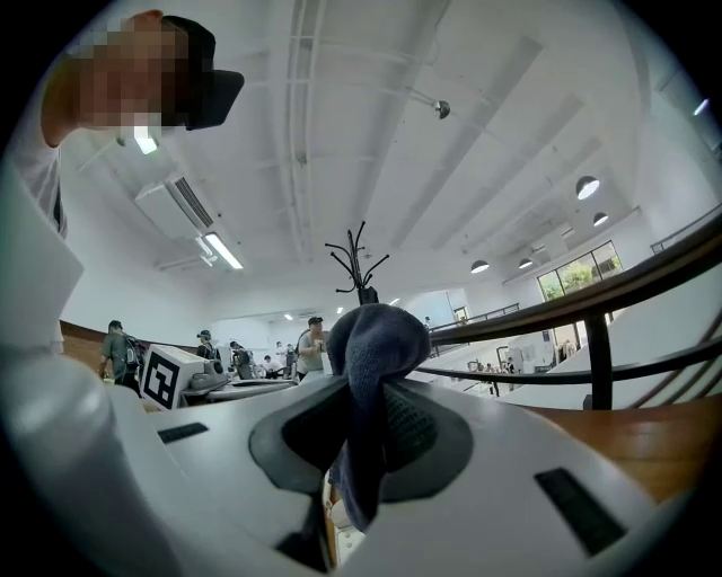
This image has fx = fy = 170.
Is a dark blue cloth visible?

Yes

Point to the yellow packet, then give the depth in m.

No yellow packet in this image

